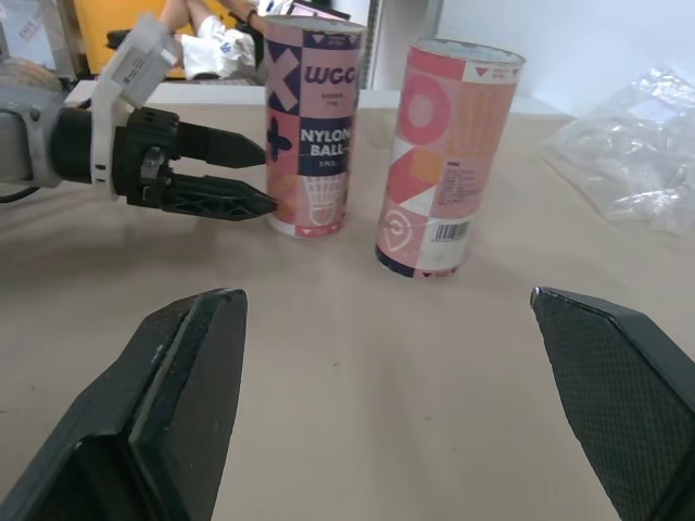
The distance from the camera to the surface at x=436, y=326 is 0.244 metres.
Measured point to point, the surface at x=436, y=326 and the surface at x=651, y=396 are 0.180 metres apart.
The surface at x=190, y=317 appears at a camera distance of 0.073 metres.
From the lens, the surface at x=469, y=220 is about 0.275 metres away.
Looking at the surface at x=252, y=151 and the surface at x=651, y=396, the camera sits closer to the surface at x=651, y=396.
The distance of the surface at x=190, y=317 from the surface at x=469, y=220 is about 0.231 metres.
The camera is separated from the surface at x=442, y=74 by 0.221 metres.
